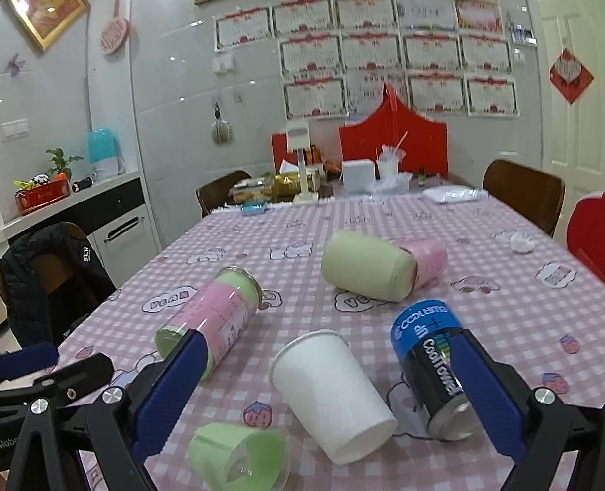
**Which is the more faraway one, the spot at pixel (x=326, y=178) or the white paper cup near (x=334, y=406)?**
spot at pixel (x=326, y=178)

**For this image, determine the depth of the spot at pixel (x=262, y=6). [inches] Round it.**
43

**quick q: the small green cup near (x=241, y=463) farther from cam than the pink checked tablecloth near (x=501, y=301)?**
No

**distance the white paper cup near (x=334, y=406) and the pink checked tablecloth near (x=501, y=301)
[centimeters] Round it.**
28

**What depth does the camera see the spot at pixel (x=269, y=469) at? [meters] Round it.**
0.17

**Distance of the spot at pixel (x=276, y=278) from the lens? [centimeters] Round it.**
48

